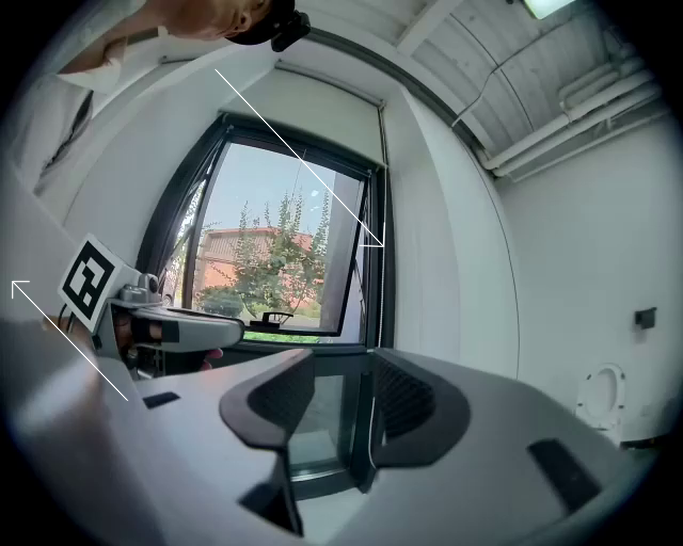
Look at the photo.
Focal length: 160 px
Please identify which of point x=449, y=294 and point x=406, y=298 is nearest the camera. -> point x=449, y=294
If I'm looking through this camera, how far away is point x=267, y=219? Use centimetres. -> 59.8 cm
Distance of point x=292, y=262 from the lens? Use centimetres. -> 64.1 cm
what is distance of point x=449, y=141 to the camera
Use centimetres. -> 63.6 cm
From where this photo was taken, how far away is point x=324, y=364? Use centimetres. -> 43.5 cm
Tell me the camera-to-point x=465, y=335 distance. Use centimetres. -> 30.8 cm
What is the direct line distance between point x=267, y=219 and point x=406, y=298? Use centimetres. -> 58.9 cm
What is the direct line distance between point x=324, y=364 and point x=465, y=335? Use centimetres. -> 38.7 cm
